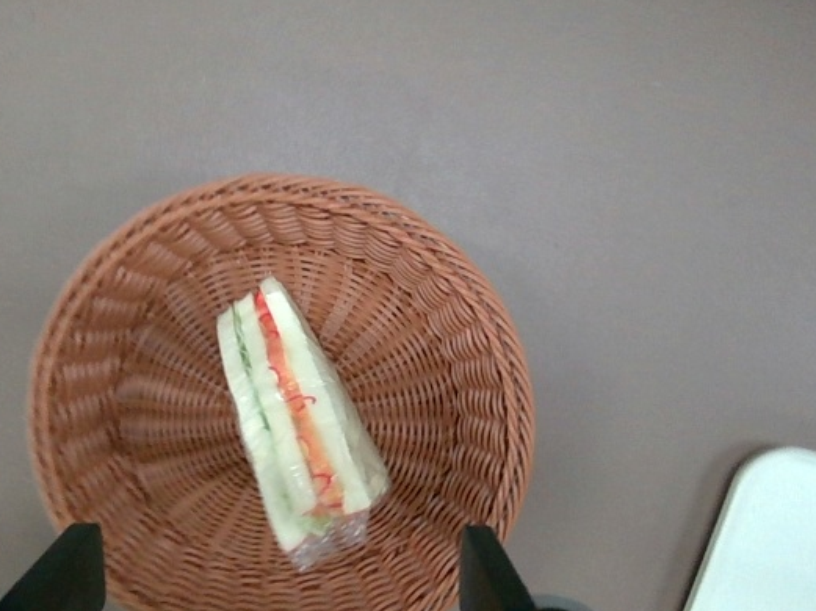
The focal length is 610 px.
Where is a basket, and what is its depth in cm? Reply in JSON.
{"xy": [140, 237], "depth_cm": 33.1}
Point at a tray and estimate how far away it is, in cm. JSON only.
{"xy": [774, 582], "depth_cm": 40.8}
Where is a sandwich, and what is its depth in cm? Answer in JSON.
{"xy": [296, 426], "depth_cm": 29.8}
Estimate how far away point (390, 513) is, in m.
0.394
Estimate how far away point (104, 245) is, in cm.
33.4
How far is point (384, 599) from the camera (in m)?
0.376
